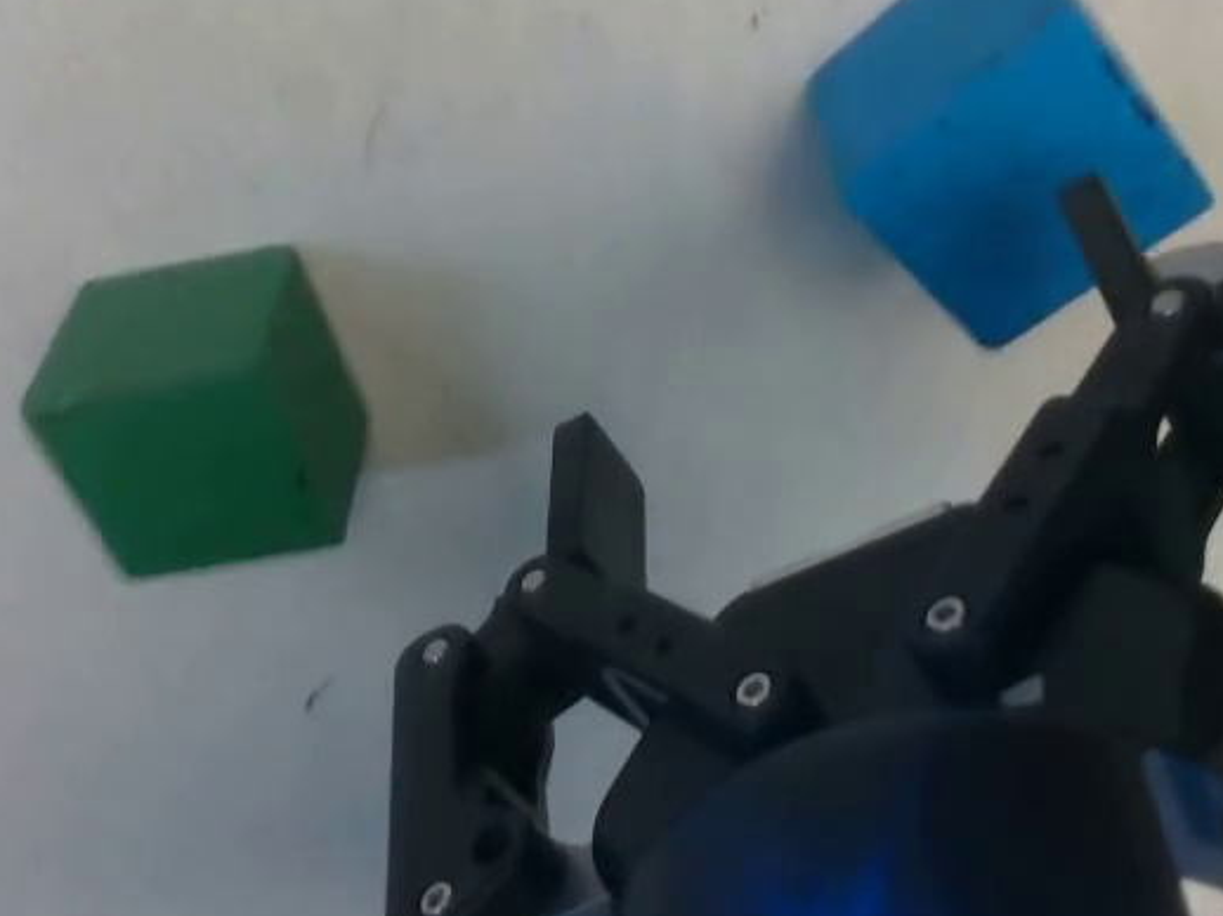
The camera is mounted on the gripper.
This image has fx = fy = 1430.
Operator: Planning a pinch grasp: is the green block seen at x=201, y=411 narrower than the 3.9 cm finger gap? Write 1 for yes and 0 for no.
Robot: 0
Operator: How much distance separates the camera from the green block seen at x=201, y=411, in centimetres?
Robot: 28 cm
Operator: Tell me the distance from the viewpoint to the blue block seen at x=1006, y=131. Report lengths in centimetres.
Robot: 24 cm
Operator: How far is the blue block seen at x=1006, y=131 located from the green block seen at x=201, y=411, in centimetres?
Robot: 16 cm
